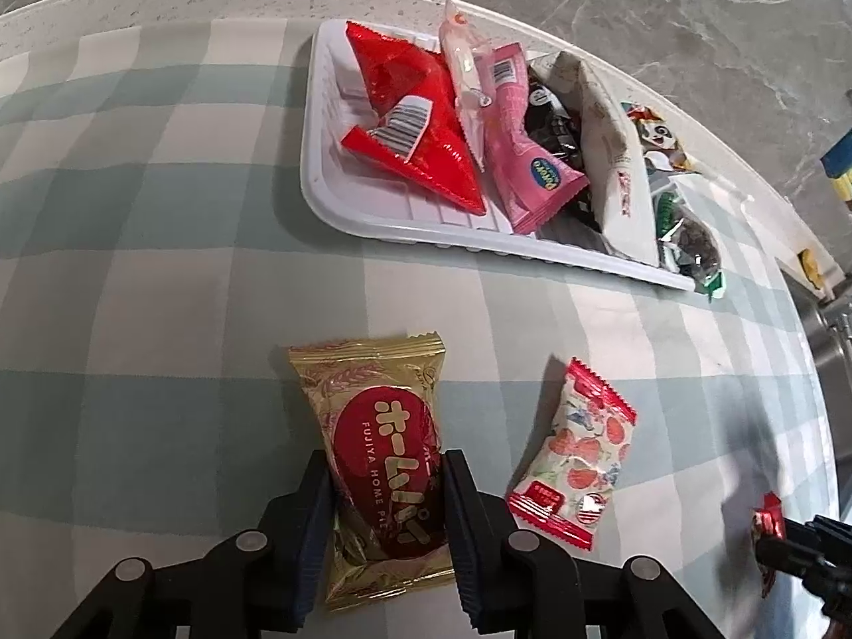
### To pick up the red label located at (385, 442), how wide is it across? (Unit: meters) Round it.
Maybe 0.03 m.

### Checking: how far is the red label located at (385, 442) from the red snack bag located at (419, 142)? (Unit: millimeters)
Looks like 126 mm.

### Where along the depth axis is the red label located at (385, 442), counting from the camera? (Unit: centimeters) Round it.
The depth is 11 cm.

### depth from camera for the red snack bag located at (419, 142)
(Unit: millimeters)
The camera is 159 mm from the red snack bag located at (419, 142).

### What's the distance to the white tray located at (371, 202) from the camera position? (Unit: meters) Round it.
Somewhere near 0.18 m.

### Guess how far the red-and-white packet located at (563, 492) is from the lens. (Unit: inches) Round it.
The camera is 6 in from the red-and-white packet located at (563, 492).

